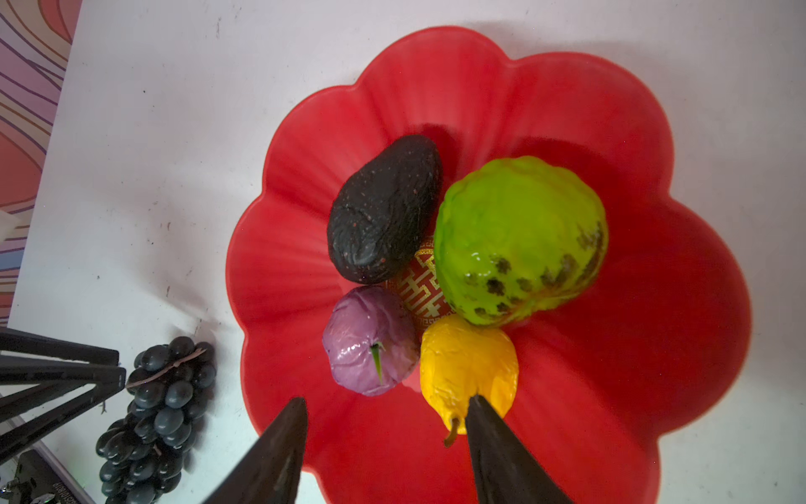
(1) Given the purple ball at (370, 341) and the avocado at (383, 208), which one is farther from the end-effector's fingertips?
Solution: avocado
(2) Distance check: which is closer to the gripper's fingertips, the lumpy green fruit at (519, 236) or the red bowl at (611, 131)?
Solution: lumpy green fruit
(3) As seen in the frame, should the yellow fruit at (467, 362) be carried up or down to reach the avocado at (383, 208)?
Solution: up
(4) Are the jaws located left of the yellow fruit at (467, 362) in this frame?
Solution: Yes
